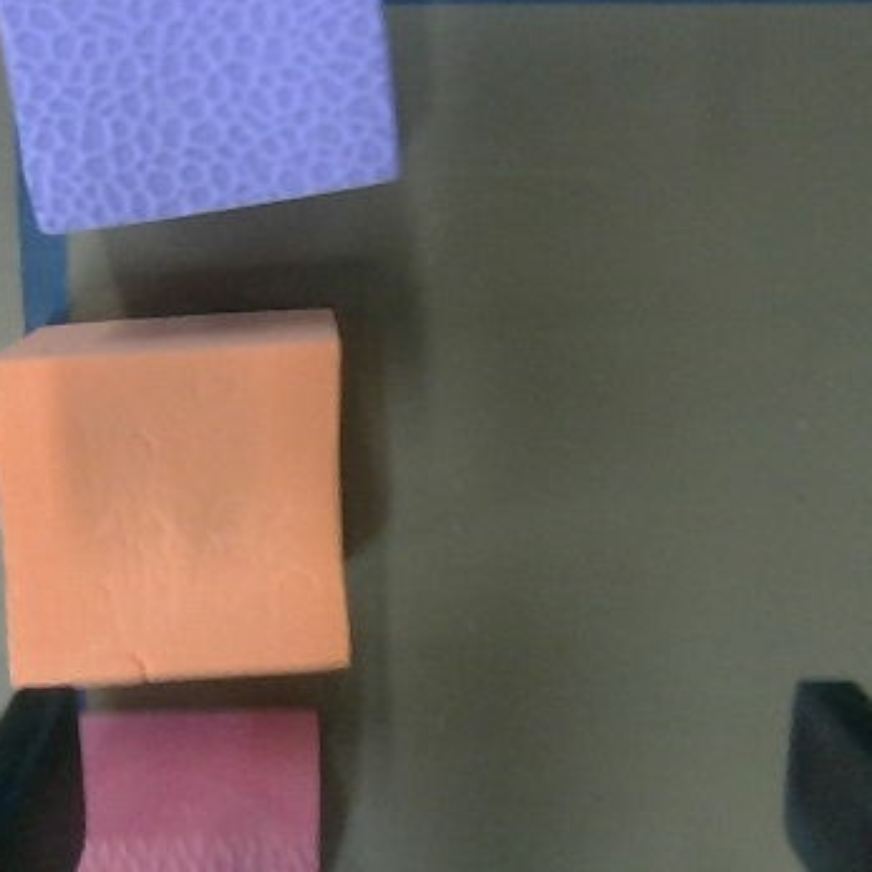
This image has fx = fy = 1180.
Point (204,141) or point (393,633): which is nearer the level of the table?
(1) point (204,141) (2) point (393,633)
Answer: 2
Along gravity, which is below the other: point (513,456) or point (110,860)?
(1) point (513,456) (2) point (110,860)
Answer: 1
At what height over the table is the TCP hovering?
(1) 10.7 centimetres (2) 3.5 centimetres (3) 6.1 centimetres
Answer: 1
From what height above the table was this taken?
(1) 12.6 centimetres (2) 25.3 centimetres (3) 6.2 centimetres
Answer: 2
